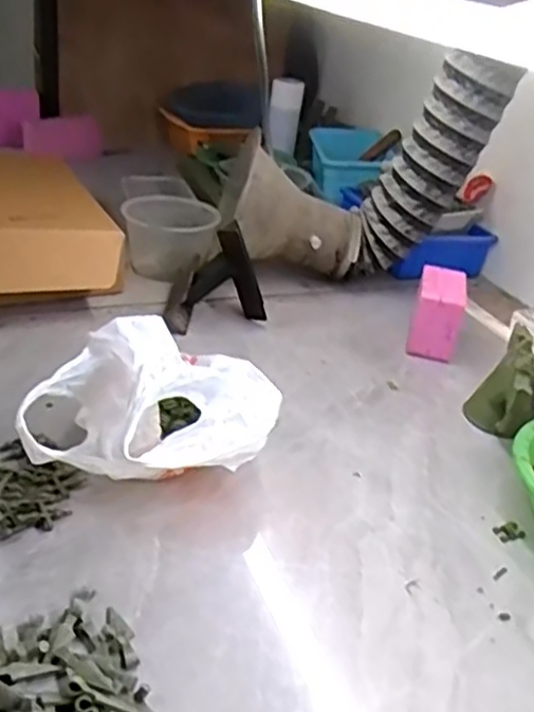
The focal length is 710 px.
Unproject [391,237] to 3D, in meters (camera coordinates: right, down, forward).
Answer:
(0.179, -0.170, 1.033)

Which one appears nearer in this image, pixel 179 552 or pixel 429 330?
pixel 179 552

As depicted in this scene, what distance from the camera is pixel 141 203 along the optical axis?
3.629 feet

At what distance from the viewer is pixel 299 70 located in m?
1.676

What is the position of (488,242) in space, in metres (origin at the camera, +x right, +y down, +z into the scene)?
(0.361, -0.185, 1.185)

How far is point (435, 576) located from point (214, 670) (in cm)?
21.3

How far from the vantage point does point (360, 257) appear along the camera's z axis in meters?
1.028

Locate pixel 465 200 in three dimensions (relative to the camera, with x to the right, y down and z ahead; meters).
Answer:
(0.319, -0.249, 1.163)

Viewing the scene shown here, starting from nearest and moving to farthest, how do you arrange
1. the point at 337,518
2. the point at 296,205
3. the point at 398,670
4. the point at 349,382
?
the point at 398,670
the point at 337,518
the point at 349,382
the point at 296,205

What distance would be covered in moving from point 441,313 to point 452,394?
4.08 inches

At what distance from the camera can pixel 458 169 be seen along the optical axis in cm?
96.9

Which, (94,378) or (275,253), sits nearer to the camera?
(94,378)

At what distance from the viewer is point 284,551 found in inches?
23.97

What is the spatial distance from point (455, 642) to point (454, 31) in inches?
32.72

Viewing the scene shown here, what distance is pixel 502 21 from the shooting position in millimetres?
1015

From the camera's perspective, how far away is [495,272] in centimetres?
121.5

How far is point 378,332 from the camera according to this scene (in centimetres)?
100.0

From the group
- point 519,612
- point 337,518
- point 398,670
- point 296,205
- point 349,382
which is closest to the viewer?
point 398,670

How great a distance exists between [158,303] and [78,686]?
604 mm

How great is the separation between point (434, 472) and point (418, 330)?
0.242 m

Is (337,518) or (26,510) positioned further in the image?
(337,518)

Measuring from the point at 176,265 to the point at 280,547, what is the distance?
0.575 meters

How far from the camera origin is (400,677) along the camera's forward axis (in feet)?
1.696
